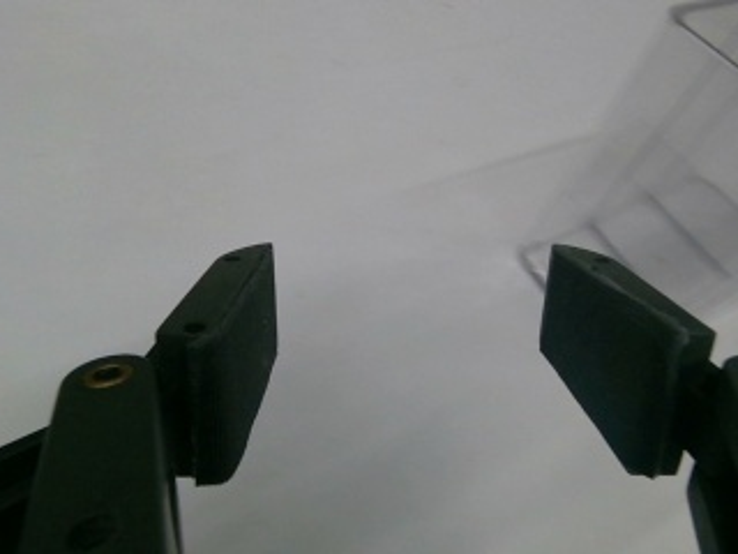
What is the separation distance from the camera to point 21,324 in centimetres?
16.2

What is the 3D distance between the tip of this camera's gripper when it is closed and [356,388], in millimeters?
62

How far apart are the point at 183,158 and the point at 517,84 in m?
0.18

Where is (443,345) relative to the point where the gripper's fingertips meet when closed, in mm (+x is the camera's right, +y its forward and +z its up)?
(15, 65, -17)

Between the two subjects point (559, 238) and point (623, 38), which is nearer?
point (559, 238)

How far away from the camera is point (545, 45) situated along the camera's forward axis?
11.47 inches

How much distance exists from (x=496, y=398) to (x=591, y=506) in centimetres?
4.3

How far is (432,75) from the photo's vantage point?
10.28 inches

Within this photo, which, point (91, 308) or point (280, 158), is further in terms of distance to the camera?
point (280, 158)

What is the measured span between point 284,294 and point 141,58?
14.5cm

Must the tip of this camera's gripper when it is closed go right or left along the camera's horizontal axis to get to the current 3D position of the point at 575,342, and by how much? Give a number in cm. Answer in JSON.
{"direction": "right", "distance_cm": 2.8}

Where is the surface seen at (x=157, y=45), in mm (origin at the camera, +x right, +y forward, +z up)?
(-103, 244, 113)

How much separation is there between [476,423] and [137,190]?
0.15 m

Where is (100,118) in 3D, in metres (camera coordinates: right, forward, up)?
(-0.114, 0.213, 0.067)

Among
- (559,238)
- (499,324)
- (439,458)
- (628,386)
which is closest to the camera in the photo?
(628,386)

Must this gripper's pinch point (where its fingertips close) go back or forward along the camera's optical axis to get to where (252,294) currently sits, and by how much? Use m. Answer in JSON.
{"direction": "back", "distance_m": 0.023}

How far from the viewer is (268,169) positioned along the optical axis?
0.21 metres

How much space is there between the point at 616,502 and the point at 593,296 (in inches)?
3.99

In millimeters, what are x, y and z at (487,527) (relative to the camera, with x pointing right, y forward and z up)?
(35, 148, -75)

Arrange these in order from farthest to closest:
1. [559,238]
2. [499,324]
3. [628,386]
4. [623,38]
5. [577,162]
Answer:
[623,38]
[577,162]
[559,238]
[499,324]
[628,386]

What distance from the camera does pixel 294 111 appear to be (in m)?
0.23

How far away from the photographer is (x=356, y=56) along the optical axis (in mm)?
261

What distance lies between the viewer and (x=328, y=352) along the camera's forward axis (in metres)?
0.17

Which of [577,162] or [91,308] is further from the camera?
[577,162]

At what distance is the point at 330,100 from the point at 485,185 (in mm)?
84

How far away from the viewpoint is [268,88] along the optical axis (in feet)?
0.78

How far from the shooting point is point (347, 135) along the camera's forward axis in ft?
0.75
